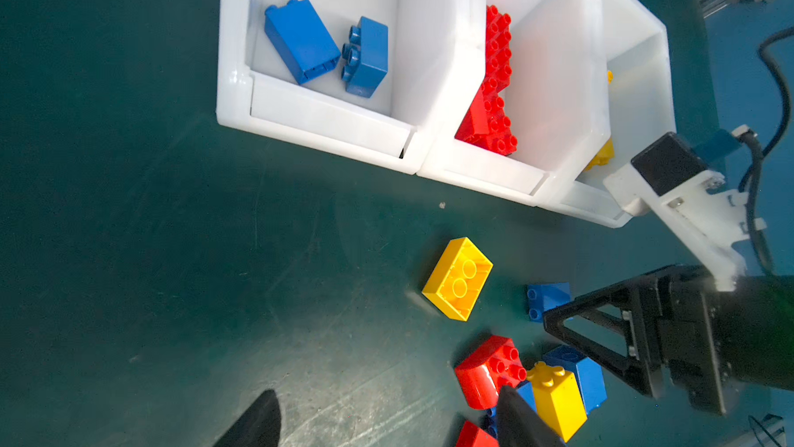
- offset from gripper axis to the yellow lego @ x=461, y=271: 55 mm right and 40 mm down
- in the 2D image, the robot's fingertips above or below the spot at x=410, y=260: below
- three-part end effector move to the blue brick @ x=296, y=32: 55 mm left, 102 mm up and 156 mm forward
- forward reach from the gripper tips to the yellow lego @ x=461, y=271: 114 mm
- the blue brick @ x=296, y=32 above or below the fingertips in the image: above
